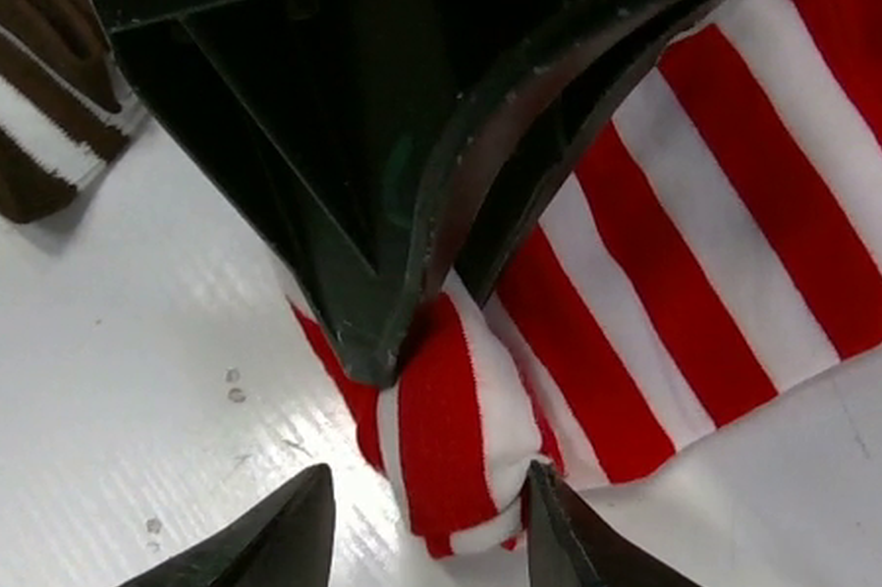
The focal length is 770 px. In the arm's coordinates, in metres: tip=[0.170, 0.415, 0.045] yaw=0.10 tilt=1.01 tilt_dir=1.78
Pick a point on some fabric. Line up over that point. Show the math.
Fabric: at (827, 169)
Spot straight below the gripper: (426, 488)
Error right in the picture ≈ 0.083 m
Error up in the picture ≈ 0.069 m
Picture right, in the arm's axes = (cos(yaw), sin(yaw)) = (cos(0.10), sin(0.10)) = (0.995, 0.100)
Picture up, in the arm's axes = (-sin(yaw), cos(yaw)) = (-0.100, 0.995)
Move = error right * picture right + error up * picture up = 0.083 * (0.995, 0.100) + 0.069 * (-0.100, 0.995) = (0.076, 0.077) m
Goal = tip + move = (0.170, 0.415) + (0.076, 0.077) = (0.246, 0.492) m
Distance to move = sqrt(0.076^2 + 0.077^2) = 0.108 m
Lined up before moving (within 0.02 m)? 0.108 >= 0.02, so no
